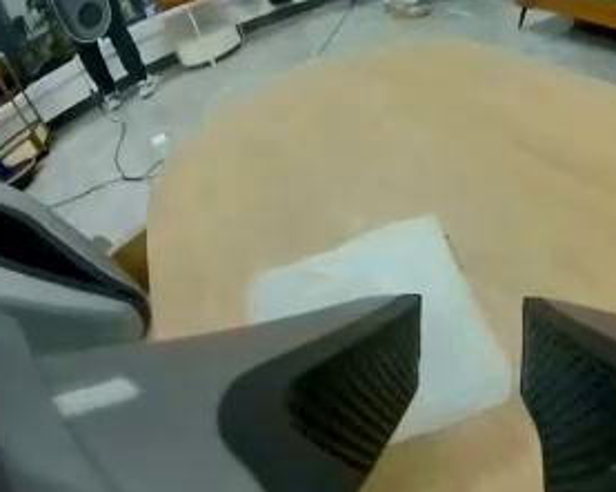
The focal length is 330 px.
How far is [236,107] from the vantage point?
1.613 feet

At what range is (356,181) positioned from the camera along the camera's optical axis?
295mm

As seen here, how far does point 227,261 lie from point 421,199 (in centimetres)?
16.3

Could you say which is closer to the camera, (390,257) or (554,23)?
(390,257)

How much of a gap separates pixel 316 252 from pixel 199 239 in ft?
0.405

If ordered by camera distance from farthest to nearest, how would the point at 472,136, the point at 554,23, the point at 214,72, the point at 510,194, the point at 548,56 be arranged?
1. the point at 214,72
2. the point at 554,23
3. the point at 548,56
4. the point at 472,136
5. the point at 510,194

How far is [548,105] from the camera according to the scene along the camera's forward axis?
9.75 inches

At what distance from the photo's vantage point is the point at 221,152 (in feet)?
1.376

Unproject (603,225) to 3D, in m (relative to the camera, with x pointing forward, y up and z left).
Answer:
(0.166, 0.000, -0.188)

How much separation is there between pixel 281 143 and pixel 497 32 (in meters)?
1.561

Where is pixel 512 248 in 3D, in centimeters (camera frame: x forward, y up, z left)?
(19.4, -0.8, -12.8)

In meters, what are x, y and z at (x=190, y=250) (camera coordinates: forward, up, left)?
(0.328, -0.006, 0.104)

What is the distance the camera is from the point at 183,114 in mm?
1774

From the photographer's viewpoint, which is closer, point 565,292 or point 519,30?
point 565,292

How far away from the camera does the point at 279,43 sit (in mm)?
2064

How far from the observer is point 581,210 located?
0.589 feet

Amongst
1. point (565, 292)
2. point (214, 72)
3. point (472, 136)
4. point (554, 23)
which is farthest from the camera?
point (214, 72)

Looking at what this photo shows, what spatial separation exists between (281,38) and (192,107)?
2.774 feet

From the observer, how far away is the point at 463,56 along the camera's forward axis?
0.362 meters

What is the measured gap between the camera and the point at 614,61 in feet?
2.596

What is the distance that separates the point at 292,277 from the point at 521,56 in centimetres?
37.0

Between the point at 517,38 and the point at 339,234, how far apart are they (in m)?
1.559

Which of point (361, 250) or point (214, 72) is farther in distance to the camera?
point (214, 72)
